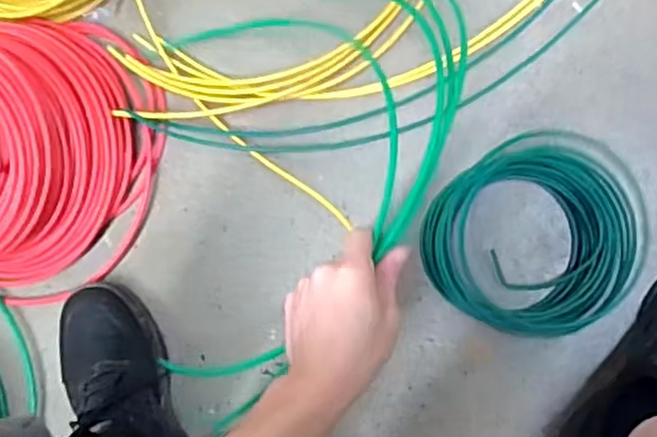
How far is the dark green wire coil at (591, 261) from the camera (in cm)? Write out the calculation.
Endpoints: (420, 234), (646, 234)
Actual size ≈ 21.2 cm
Size in the image = 646 - 420 = 226 px
Focal length ≈ 680 px
Depth = focal length * actual size / size in the image = 680 * 21.2 / 226 = 63.8 cm
